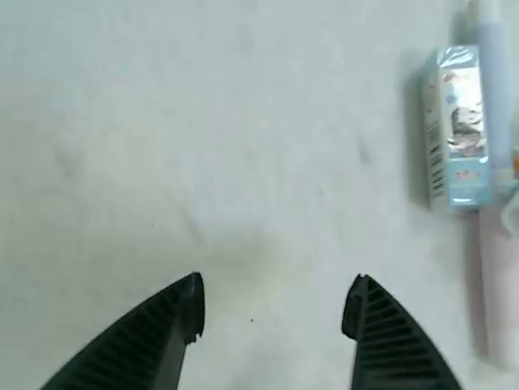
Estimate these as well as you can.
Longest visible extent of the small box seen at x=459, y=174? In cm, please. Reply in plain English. The true length of the small box seen at x=459, y=174, not its pixel size, is 6.8cm.
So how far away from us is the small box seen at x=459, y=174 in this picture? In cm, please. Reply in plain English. The distance from the camera to the small box seen at x=459, y=174 comes out to 16.9cm.
